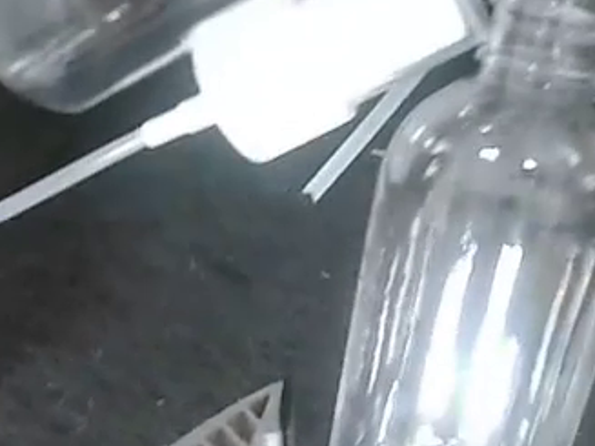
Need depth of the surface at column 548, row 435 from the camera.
12.5 cm
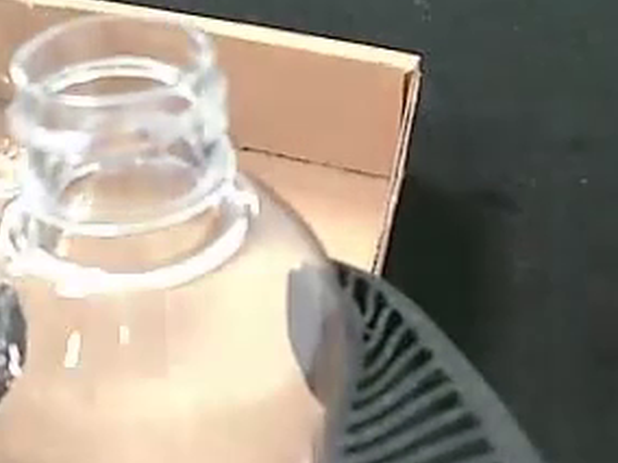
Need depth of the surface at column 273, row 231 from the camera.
10.9 cm
